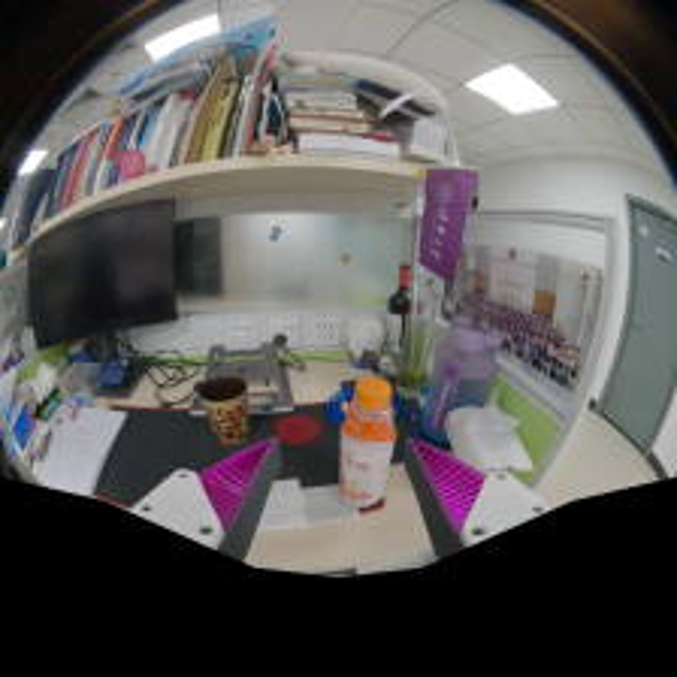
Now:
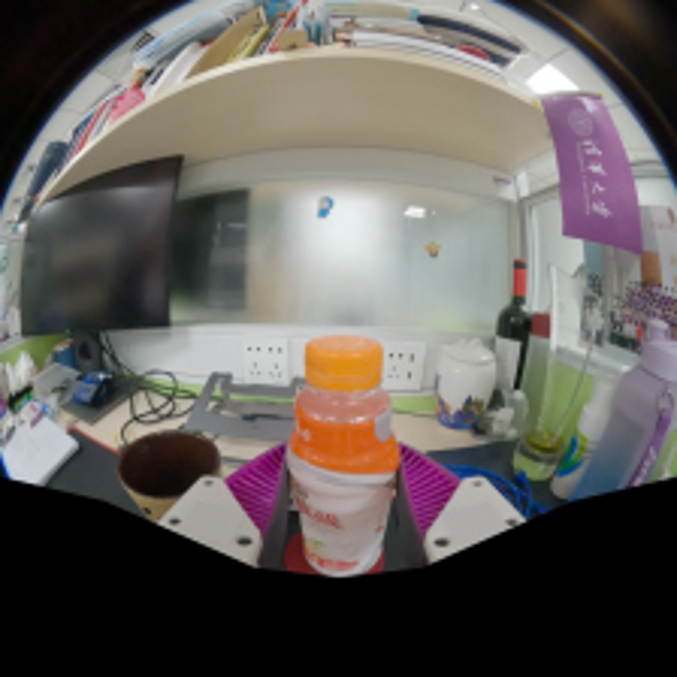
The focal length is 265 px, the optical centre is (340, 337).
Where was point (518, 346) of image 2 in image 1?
[400, 318]
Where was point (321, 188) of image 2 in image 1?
[273, 216]
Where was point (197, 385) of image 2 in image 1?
[197, 355]
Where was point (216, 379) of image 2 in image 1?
[214, 349]
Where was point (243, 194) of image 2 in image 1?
[215, 221]
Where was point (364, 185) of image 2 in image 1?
[301, 216]
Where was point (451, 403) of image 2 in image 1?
[355, 353]
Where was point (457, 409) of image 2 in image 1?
[359, 356]
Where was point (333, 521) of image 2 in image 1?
moved
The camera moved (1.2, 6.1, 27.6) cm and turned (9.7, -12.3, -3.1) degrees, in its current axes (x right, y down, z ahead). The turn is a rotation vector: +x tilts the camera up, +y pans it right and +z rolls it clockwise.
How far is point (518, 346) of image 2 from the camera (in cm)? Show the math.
In image 1: (400, 318)
Lens distortion: too large to triangulate
Depth ≈ 35.9 cm
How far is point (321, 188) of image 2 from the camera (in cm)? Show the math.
In image 1: (273, 216)
Lens distortion: too large to triangulate
Depth ≈ 41.1 cm
